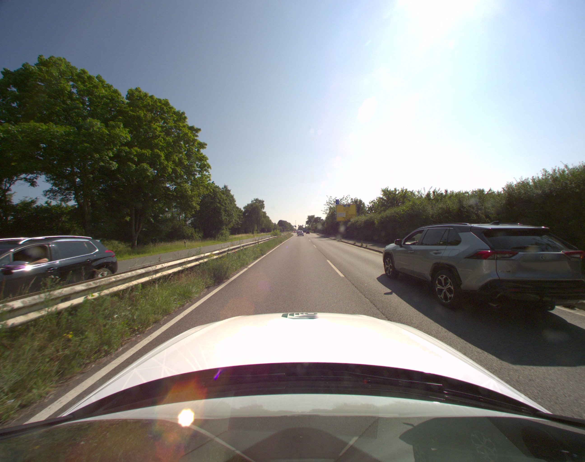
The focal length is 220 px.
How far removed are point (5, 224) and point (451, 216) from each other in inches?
1338

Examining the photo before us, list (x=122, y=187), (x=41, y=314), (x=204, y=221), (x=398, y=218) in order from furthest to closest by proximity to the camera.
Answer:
(x=204, y=221), (x=122, y=187), (x=398, y=218), (x=41, y=314)

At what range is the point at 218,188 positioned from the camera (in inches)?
1724

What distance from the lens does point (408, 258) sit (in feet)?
18.8

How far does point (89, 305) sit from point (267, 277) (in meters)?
4.82

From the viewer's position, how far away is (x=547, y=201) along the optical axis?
7.37m

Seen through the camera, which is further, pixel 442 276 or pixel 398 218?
pixel 398 218

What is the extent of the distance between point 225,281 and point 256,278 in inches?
38.8

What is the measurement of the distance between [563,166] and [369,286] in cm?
834

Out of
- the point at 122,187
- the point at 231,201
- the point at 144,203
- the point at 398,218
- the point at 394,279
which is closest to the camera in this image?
the point at 394,279

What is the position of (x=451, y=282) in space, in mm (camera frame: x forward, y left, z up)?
(4162, -2949, -987)

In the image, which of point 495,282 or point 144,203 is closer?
point 495,282

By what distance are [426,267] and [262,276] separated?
486cm

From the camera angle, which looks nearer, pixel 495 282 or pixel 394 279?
pixel 495 282

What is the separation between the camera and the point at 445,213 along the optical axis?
12.7 meters

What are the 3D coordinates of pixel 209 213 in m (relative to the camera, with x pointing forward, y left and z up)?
(43.57, 17.35, 3.21)

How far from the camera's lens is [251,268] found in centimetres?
917

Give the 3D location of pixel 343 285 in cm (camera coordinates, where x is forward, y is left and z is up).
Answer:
(601, -128, -152)

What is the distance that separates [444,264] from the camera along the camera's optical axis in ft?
14.3

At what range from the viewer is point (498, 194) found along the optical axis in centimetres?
932

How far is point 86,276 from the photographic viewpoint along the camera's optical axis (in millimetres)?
4165

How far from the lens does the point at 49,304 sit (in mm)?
2900

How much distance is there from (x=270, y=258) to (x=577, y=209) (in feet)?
38.0
